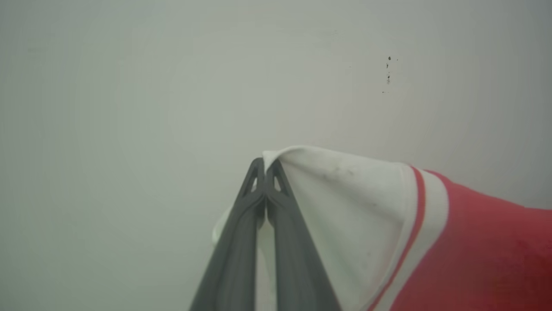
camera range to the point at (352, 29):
41.5 centimeters
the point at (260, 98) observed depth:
41.7 centimeters
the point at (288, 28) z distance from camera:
40.2 centimeters
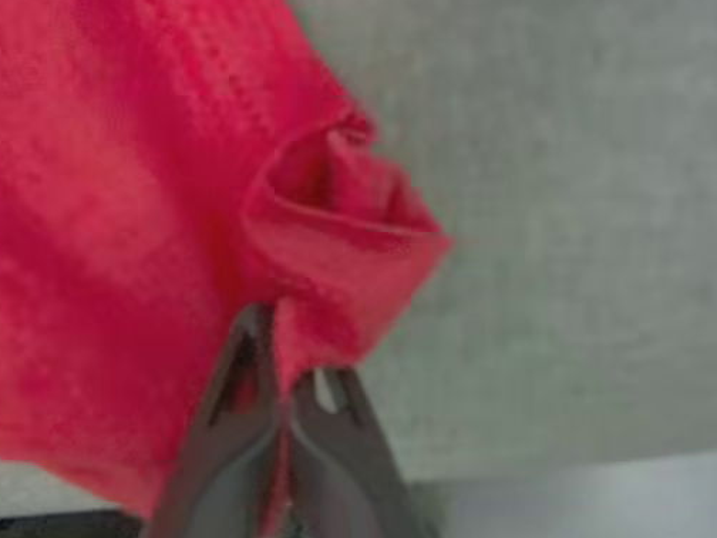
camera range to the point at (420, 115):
10.9 centimeters
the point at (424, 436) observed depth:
12.3 centimeters
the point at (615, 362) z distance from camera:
12.1 centimeters
